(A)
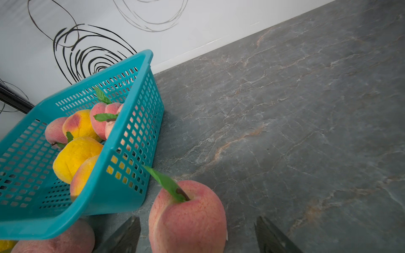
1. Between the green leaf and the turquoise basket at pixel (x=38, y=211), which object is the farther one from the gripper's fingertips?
the turquoise basket
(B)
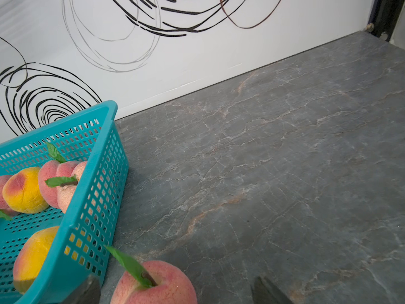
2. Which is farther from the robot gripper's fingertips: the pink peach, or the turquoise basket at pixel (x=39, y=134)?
the turquoise basket
